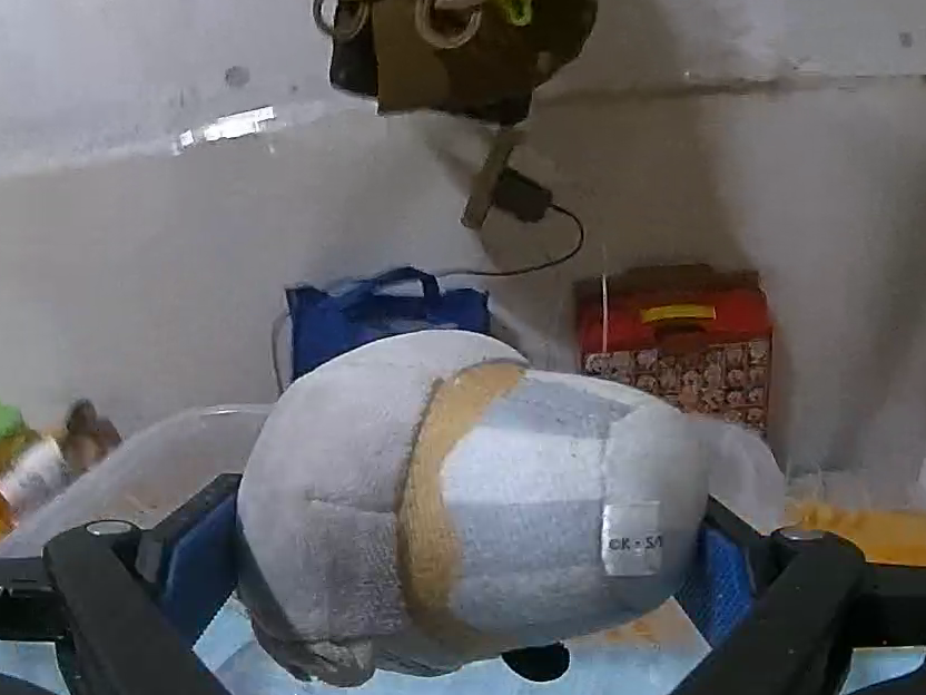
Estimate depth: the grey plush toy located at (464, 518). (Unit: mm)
roughly 108 mm
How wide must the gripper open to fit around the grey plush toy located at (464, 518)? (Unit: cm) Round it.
roughly 7 cm
